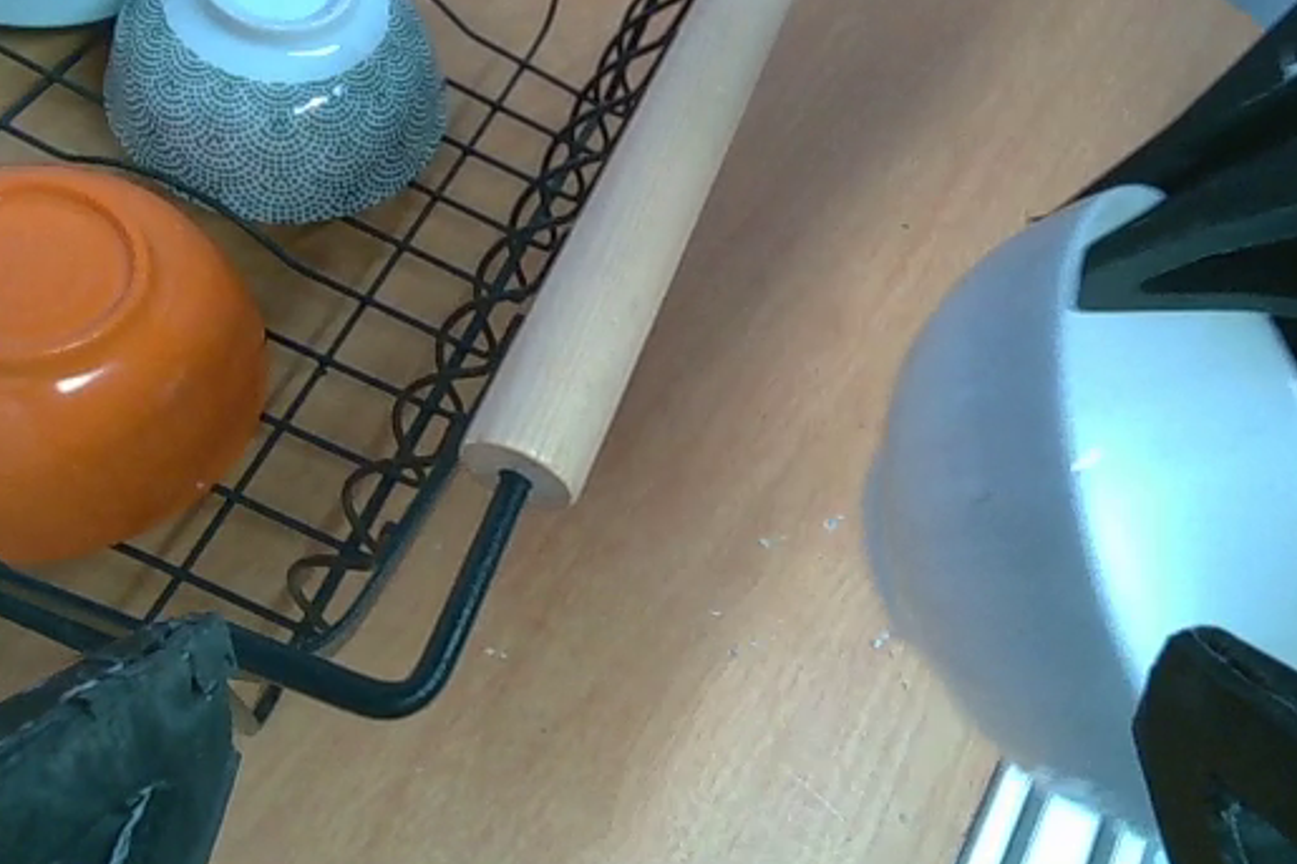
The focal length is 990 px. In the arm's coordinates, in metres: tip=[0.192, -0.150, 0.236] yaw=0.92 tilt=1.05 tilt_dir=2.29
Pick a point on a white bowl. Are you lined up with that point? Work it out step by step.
White bowl: at (1144, 424)
Spot straight below the gripper: (430, 855)
Error right in the picture ≈ 0.125 m
Error up in the picture ≈ 0.077 m
Picture right, in the arm's axes = (cos(yaw), sin(yaw)) = (cos(0.92), sin(0.92)) = (0.606, 0.796)
Picture up, in the arm's axes = (-sin(yaw), cos(yaw)) = (-0.796, 0.606)
Move = error right × picture right + error up × picture up = 0.125 × (0.606, 0.796) + 0.077 × (-0.796, 0.606) = (0.014, 0.146) m
Goal = tip + move = (0.192, -0.150) + (0.014, 0.146) = (0.206, -0.004) m
Distance to move = √(0.014² + 0.146²) = 0.147 m
Lined up (within 0.02 m)? 0.147 ≥ 0.02, so no
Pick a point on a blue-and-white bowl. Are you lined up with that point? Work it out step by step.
Blue-and-white bowl: at (275, 84)
Spot straight below the gripper: (430, 855)
Error right in the picture ≈ -0.087 m
Error up in the picture ≈ 0.208 m
Picture right, in the arm's axes = (cos(yaw), sin(yaw)) = (cos(0.92), sin(0.92)) = (0.606, 0.796)
Picture up, in the arm's axes = (-sin(yaw), cos(yaw)) = (-0.796, 0.606)
Move = error right × picture right + error up × picture up = -0.087 × (0.606, 0.796) + 0.208 × (-0.796, 0.606) = (-0.218, 0.057) m
Goal = tip + move = (0.192, -0.150) + (-0.218, 0.057) = (-0.026, -0.093) m
Distance to move = √((-0.218)² + 0.057²) = 0.225 m
Lined up (within 0.02 m)? 0.225 ≥ 0.02, so no
